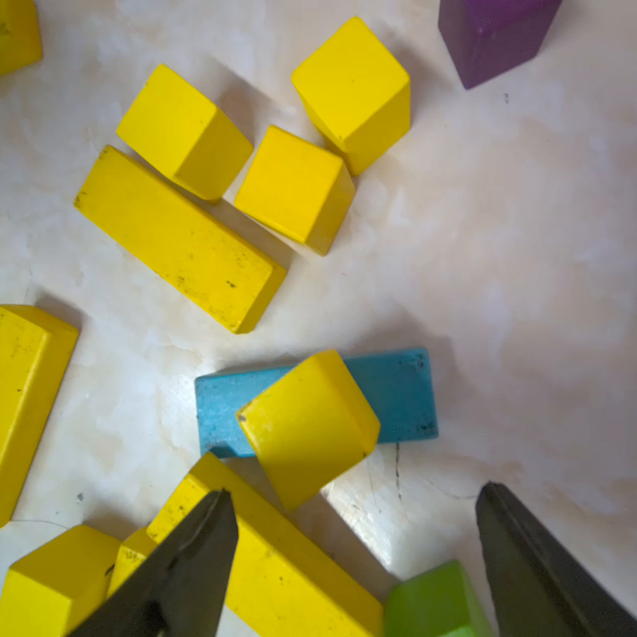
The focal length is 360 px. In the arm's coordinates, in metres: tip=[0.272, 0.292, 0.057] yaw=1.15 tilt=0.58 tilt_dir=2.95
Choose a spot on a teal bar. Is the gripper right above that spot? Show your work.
Teal bar: pixel (401, 387)
Where the gripper would land: (375, 456)
Error right in the image ≈ 0.011 m
Error up in the image ≈ 0.028 m
Image right, in the arm's axes = (cos(yaw), sin(yaw)) = (cos(1.15), sin(1.15)) = (0.408, 0.913)
Image up, in the arm's axes = (-sin(yaw), cos(yaw)) = (-0.913, 0.408)
Move = error right × image right + error up × image up = 0.011 × (0.408, 0.913) + 0.028 × (-0.913, 0.408) = (-0.021, 0.021) m
New position = tip + move = (0.272, 0.292) + (-0.021, 0.021) = (0.251, 0.313) m
Distance to move = √((-0.021)² + 0.021²) = 0.030 m
Lined up (within 0.02 m)? 0.030 ≥ 0.02, so no
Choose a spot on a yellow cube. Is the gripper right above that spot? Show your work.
Yellow cube: pixel (308, 418)
Where the gripper would land: (375, 456)
Error right in the image ≈ -0.015 m
Error up in the image ≈ 0.022 m
Image right, in the arm's axes = (cos(yaw), sin(yaw)) = (cos(1.15), sin(1.15)) = (0.408, 0.913)
Image up, in the arm's axes = (-sin(yaw), cos(yaw)) = (-0.913, 0.408)
Move = error right × image right + error up × image up = -0.015 × (0.408, 0.913) + 0.022 × (-0.913, 0.408) = (-0.026, -0.005) m
New position = tip + move = (0.272, 0.292) + (-0.026, -0.005) = (0.246, 0.287) m
Distance to move = √((-0.026)² + (-0.005)²) = 0.026 m
Lined up (within 0.02 m)? 0.026 ≥ 0.02, so no
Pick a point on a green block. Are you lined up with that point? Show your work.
Green block: pixel (432, 602)
Where the gripper would land: (375, 456)
Error right in the image ≈ 0.020 m
Error up in the image ≈ -0.040 m
Image right, in the arm's axes = (cos(yaw), sin(yaw)) = (cos(1.15), sin(1.15)) = (0.408, 0.913)
Image up, in the arm's axes = (-sin(yaw), cos(yaw)) = (-0.913, 0.408)
Move = error right × image right + error up × image up = 0.020 × (0.408, 0.913) + (-0.040) × (-0.913, 0.408) = (0.045, 0.002) m
New position = tip + move = (0.272, 0.292) + (0.045, 0.002) = (0.317, 0.294) m
Distance to move = √(0.045² + 0.002²) = 0.045 m
Lined up (within 0.02 m)? 0.045 ≥ 0.02, so no
